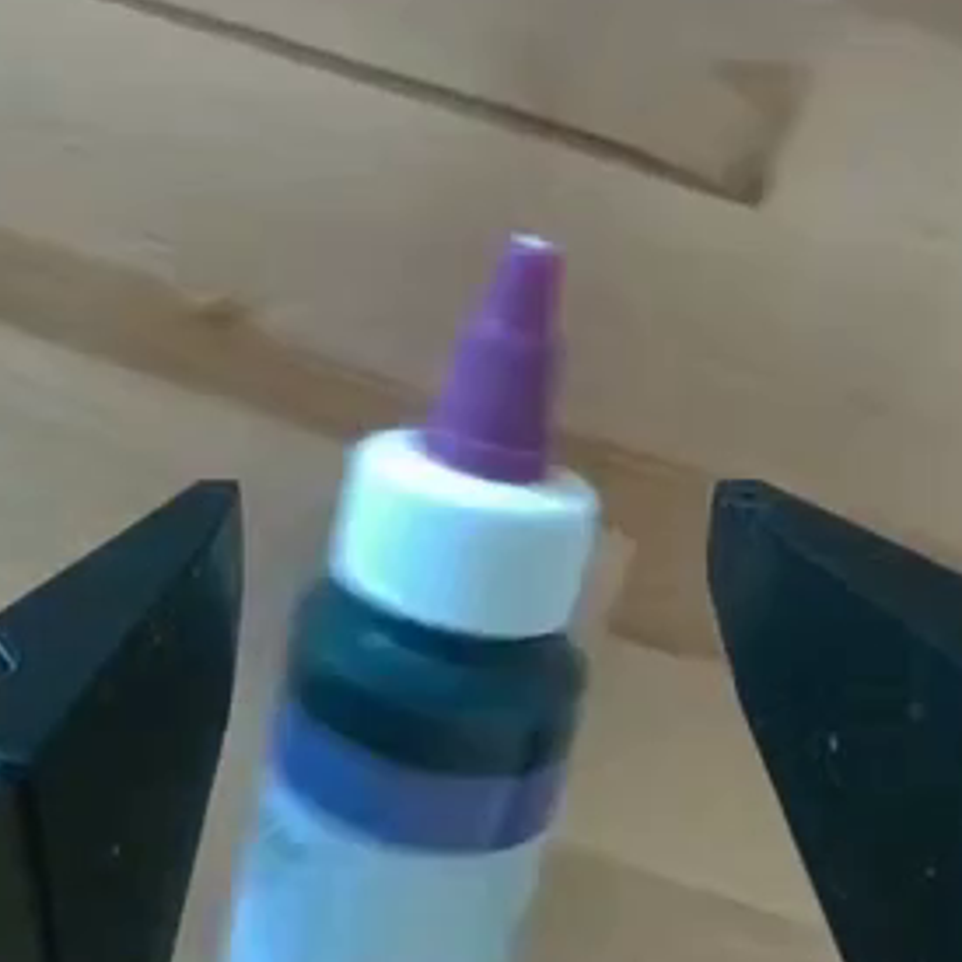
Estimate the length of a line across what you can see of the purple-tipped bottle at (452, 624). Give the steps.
Actual size: about 2.8 cm
Edges: (312, 594), (576, 651)
Size in the image = sqrt((576 - 312)^2 + (651 - 594)^2) = 270 px
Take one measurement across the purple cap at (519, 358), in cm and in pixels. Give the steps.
Actual size: about 1.1 cm
Edges: (458, 352), (559, 363)
Size in the image = sqrt((559 - 458)^2 + (363 - 352)^2) = 102 px
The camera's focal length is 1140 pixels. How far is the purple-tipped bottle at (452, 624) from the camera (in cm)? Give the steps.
Distance = focal length * actual size / size in the image = 1140 * 2.8 / 270 = 11.8 cm
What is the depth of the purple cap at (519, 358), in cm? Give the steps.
Distance = focal length * actual size / size in the image = 1140 * 1.1 / 102 = 12.3 cm
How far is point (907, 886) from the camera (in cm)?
7.6
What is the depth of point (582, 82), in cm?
13.8
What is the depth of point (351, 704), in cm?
11.1
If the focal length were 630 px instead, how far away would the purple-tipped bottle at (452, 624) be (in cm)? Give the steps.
Distance = focal length * actual size / size in the image = 630 * 2.8 / 270 = 6.5 cm
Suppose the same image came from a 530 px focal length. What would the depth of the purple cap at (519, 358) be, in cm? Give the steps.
Distance = focal length * actual size / size in the image = 530 * 1.1 / 102 = 5.7 cm
